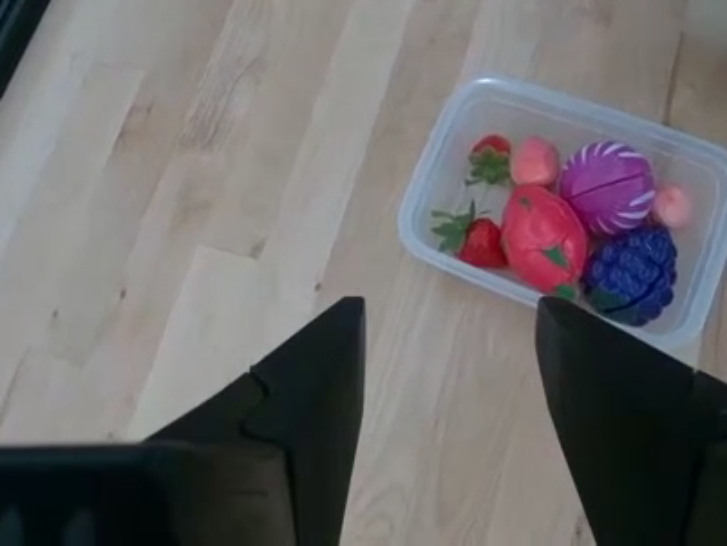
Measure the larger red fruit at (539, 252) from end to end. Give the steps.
Real span ≈ 5.2 cm
Edges: (530, 285), (556, 197)
Span in pixels = sqrt((556 - 530)^2 + (285 - 197)^2) = 92 px
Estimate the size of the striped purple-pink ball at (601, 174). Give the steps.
Real span ≈ 5.4 cm
Edges: (580, 148), (640, 223)
Span in pixels = sqrt((640 - 580)^2 + (223 - 148)^2) = 96 px
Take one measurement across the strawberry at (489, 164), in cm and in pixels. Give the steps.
Real span ≈ 3.2 cm
Edges: (488, 182), (491, 134)
Span in pixels = sqrt((491 - 488)^2 + (182 - 134)^2) = 48 px
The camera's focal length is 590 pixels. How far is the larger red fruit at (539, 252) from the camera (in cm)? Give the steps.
Depth = focal length * real span / span in pixels = 590 * 5.2 / 92 = 33.3 cm
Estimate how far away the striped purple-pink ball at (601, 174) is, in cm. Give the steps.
Depth = focal length * real span / span in pixels = 590 * 5.4 / 96 = 33.2 cm
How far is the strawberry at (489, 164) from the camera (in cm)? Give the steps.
Depth = focal length * real span / span in pixels = 590 * 3.2 / 48 = 39.3 cm
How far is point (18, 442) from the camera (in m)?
0.382
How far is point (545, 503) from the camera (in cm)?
33.3
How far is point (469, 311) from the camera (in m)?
0.368
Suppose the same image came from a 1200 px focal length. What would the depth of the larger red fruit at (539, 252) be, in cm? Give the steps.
Depth = focal length * real span / span in pixels = 1200 * 5.2 / 92 = 67.8 cm
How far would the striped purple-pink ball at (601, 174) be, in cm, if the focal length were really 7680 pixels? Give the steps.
Depth = focal length * real span / span in pixels = 7680 * 5.4 / 96 = 432.0 cm
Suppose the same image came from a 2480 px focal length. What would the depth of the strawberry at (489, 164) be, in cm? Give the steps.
Depth = focal length * real span / span in pixels = 2480 * 3.2 / 48 = 165.3 cm
